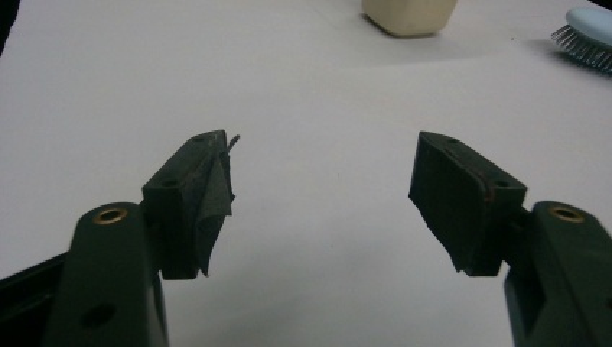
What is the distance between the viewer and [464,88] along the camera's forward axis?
0.914 feet

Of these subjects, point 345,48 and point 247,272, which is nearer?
point 247,272

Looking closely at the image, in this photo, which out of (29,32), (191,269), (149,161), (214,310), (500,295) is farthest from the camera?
(29,32)

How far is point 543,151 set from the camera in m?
0.229

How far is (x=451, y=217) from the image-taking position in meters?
0.090

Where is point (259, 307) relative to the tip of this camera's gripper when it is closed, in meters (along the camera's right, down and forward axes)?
(-0.024, 0.059, 0.021)

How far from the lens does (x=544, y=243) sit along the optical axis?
0.210 feet

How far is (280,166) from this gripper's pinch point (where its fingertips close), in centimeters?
7.9

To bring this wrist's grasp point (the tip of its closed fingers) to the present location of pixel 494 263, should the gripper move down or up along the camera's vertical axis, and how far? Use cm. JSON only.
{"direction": "down", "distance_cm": 2.8}

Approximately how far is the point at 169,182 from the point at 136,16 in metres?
0.296

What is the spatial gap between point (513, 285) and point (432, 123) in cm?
17.9

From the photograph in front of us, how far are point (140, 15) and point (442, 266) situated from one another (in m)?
0.334

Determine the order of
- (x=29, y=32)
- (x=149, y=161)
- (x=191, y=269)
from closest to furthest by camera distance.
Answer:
(x=191, y=269), (x=149, y=161), (x=29, y=32)

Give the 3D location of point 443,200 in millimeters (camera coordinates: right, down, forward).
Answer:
(41, 8, 93)

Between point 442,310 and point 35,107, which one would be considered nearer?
point 442,310

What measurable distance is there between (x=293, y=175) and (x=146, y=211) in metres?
0.110

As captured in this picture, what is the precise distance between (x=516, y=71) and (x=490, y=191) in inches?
12.39

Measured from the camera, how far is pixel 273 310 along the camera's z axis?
12.9 centimetres

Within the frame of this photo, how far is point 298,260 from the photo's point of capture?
14.5 cm

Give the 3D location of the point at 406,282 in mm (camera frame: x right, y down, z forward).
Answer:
(46, 50, 144)

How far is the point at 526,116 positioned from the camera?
0.260 meters

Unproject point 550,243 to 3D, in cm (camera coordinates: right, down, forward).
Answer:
(4.9, 1.4, 6.2)

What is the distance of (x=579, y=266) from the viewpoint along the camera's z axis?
0.057m

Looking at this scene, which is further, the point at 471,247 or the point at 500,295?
the point at 500,295

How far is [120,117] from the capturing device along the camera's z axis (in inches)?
7.71

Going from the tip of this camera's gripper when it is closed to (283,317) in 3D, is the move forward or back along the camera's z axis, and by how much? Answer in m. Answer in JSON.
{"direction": "forward", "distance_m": 0.020}

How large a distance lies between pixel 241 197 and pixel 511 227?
122mm
